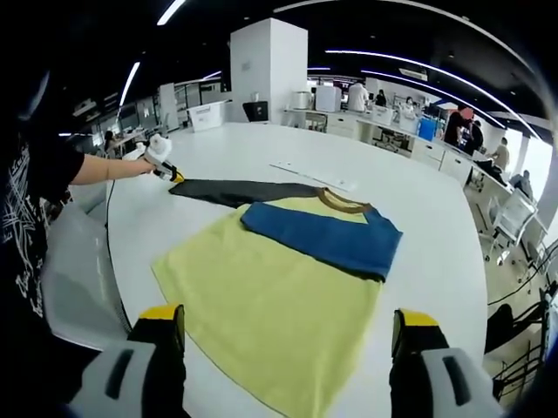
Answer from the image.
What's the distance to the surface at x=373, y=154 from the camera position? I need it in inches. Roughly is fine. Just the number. 30
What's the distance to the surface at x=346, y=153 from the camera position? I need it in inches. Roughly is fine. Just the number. 29
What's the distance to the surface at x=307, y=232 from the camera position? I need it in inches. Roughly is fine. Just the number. 14
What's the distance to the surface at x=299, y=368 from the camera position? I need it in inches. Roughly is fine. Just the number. 7
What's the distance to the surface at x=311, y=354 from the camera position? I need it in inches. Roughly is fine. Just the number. 7
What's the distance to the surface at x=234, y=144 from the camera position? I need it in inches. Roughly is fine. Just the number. 33
